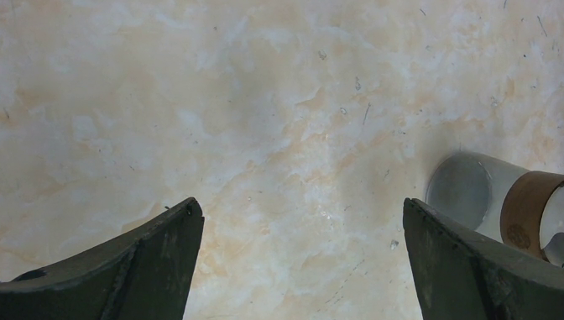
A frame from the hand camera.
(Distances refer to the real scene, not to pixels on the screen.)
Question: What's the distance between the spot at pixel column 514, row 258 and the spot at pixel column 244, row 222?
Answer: 211 mm

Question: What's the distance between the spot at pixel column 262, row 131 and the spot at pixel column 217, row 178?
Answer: 48 mm

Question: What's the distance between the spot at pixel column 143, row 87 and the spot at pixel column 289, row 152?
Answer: 113 mm

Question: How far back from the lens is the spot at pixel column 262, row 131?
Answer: 274 mm

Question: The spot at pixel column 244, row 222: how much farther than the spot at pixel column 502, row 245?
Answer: 183 mm

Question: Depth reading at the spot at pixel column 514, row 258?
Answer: 84 mm

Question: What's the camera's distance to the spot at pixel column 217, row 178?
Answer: 267 mm

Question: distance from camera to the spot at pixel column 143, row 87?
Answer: 246 mm

